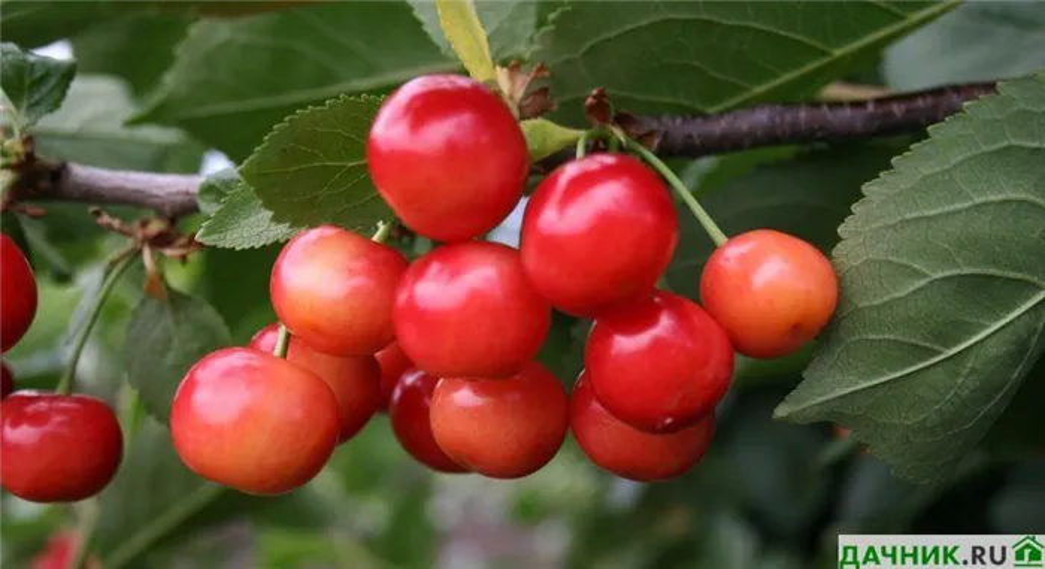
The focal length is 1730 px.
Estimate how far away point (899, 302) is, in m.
0.232
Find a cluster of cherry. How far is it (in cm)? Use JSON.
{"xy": [493, 317], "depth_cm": 21.6}
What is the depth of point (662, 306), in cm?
22.4
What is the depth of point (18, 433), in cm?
25.6
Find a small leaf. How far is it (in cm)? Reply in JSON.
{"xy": [318, 166], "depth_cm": 23.1}
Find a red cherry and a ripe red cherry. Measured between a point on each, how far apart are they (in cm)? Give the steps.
Red cherry: pixel (254, 421), depth ≈ 22.8 cm
Ripe red cherry: pixel (447, 157), depth ≈ 21.1 cm
Gap across the image ≈ 4.3 cm
Depth gap = 22.8 − 21.1 = 1.7 cm
Straight-line distance = √(gap across the image² + depth gap²) = √(4.3² + 1.7²) = 4.6 cm
